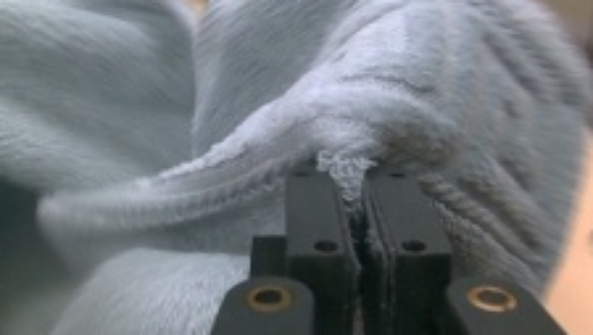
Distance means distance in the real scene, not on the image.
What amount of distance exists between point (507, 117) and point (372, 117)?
1.35 inches

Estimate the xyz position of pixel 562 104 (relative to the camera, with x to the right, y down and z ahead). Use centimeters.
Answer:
(6.1, -1.5, 13.2)

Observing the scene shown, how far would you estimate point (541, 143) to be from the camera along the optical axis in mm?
130

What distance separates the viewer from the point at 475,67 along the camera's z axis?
12.4cm

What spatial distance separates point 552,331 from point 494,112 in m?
0.068

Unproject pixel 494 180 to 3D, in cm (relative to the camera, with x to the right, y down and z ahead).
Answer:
(4.1, 0.3, 12.0)

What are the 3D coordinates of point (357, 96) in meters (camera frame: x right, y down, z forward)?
(0.012, -0.014, 0.114)

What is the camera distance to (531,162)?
128mm

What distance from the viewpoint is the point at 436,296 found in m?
0.078

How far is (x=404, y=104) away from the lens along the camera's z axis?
111 millimetres

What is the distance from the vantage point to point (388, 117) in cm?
11.2

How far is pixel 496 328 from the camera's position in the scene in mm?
65

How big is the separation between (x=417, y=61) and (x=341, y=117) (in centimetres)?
2.0

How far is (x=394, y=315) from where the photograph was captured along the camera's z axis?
8.0 centimetres

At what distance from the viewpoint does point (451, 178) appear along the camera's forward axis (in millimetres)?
116

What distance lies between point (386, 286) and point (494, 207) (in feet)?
0.161
